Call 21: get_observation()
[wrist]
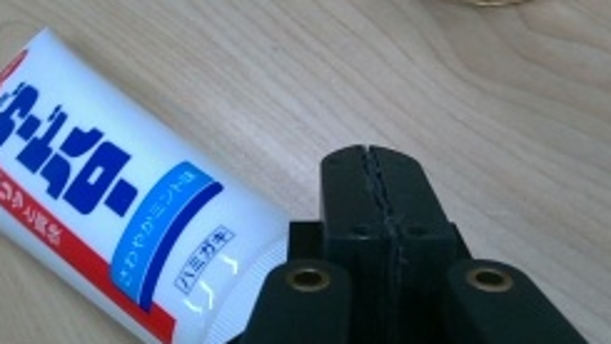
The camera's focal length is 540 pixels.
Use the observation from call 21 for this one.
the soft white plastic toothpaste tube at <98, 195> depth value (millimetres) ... 138
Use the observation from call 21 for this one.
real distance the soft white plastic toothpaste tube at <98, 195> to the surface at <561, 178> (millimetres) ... 121
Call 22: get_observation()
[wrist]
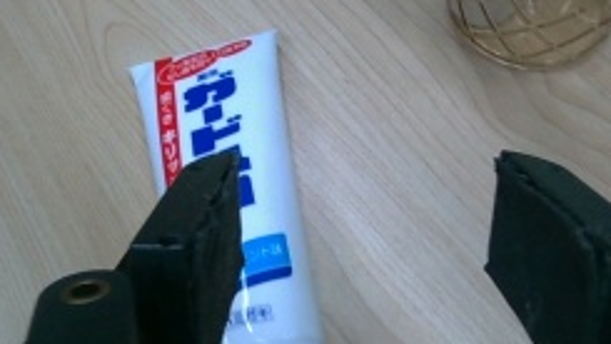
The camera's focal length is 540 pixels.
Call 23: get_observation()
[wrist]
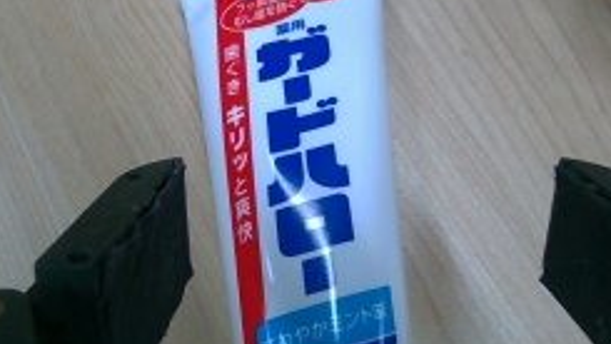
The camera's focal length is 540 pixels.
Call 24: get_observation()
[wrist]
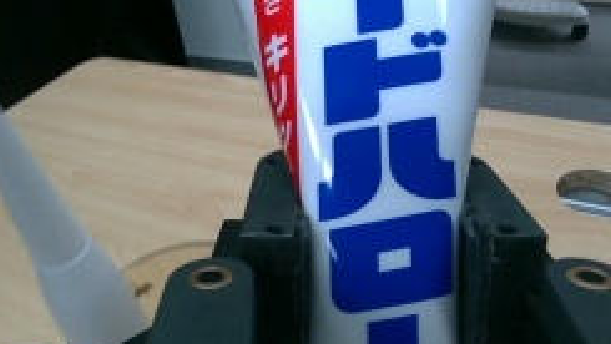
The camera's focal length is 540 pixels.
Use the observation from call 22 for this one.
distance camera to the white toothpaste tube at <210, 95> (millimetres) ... 199
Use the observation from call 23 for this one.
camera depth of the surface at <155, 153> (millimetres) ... 161
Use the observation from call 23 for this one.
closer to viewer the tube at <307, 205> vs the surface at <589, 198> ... surface at <589, 198>
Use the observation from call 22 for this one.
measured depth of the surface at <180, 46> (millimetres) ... 233
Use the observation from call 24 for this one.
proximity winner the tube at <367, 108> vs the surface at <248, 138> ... tube at <367, 108>
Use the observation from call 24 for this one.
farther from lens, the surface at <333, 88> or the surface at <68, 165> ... surface at <68, 165>
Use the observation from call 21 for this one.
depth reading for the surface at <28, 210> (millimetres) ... 145
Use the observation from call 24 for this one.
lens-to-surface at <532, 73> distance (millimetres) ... 1548
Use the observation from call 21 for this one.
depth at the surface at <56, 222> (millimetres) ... 141
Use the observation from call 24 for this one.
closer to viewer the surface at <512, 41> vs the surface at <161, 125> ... surface at <161, 125>
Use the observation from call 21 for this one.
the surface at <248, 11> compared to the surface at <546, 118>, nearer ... surface at <546, 118>
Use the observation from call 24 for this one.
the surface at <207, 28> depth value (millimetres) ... 1748
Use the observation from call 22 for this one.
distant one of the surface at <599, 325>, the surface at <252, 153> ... surface at <252, 153>
